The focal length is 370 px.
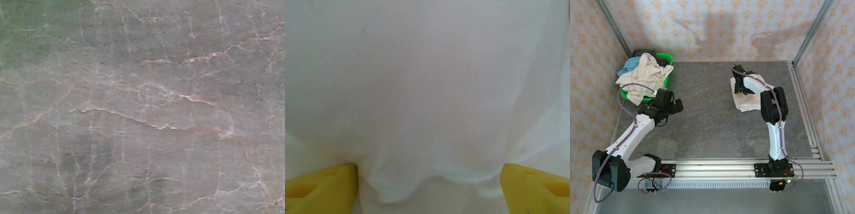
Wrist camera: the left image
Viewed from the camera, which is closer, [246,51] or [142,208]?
[142,208]

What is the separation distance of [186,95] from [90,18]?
0.262ft

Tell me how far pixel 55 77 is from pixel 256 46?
13.5cm

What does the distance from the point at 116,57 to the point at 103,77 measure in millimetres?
16

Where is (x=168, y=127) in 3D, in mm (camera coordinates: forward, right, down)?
(237, 16, 13)

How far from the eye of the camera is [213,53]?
24.8cm

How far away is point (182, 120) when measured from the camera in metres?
0.238

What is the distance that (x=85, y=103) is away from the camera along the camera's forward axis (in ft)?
0.757

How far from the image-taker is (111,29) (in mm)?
240

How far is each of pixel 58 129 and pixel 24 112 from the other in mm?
23

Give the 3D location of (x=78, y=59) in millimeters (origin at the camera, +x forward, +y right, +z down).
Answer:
(234, -40, -30)

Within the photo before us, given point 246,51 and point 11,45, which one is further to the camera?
point 246,51

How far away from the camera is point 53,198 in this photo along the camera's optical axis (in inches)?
8.69

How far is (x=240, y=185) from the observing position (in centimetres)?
23.8

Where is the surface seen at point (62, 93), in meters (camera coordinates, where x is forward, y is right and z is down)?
(0.230, -0.049, -0.009)

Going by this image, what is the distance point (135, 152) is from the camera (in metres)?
0.231

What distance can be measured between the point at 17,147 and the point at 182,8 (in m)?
0.138

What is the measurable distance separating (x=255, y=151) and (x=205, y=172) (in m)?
0.037

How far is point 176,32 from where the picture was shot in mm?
246

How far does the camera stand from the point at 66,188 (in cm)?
22.3
